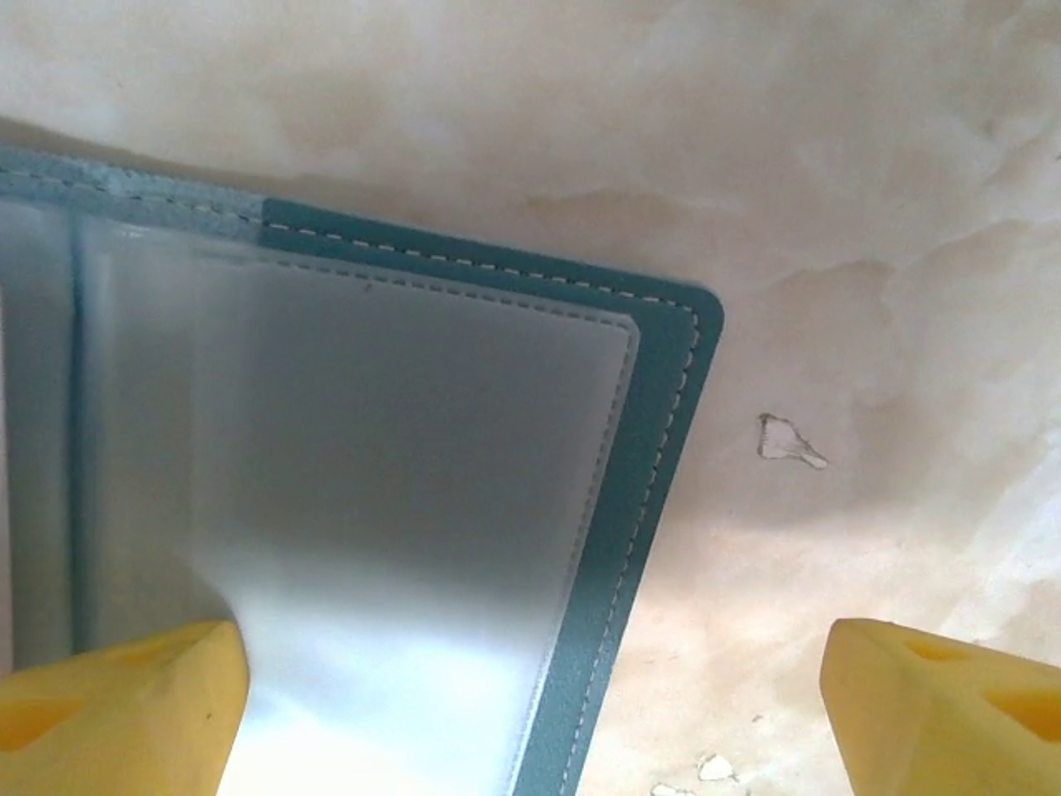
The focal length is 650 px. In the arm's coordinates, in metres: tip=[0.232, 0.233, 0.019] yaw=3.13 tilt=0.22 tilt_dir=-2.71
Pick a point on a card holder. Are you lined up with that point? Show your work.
Card holder: at (370, 440)
Going straight down, the gripper lands at: (521, 604)
Gap right in the image ~ -0.020 m
Gap up in the image ~ 0.031 m
Image right, in the arm's axes = (cos(yaw), sin(yaw)) = (cos(3.13), sin(3.13)) = (-1.000, 0.012)
Image up, in the arm's axes = (-sin(yaw), cos(yaw)) = (-0.012, -1.000)
Move = gap right * image right + gap up * image up = -0.020 * (-1.000, 0.012) + 0.031 * (-0.012, -1.000) = (0.020, -0.031) m
New position = tip + move = (0.232, 0.233) + (0.020, -0.031) = (0.252, 0.202) m
Length of the move = sqrt(0.020**2 + (-0.031)**2) = 0.037 m
Lined up (within 0.02 m)? 0.037 >= 0.02, so no
